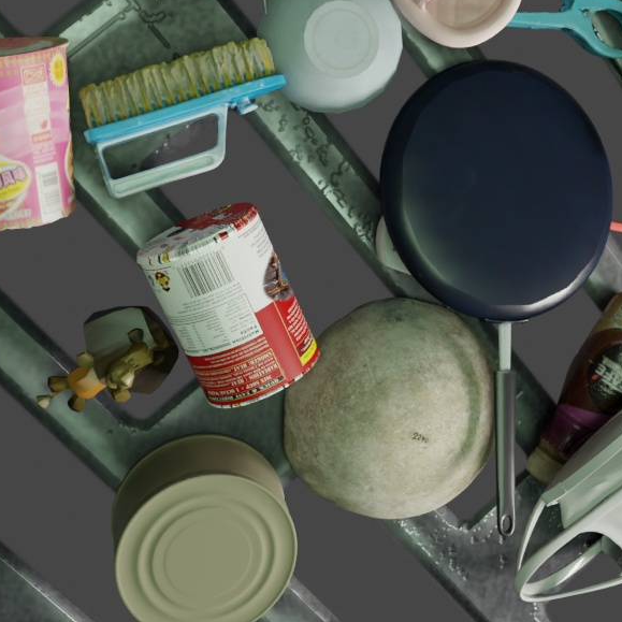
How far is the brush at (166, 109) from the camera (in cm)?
66.6
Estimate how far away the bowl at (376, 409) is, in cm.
74.8
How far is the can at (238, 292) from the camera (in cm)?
68.4
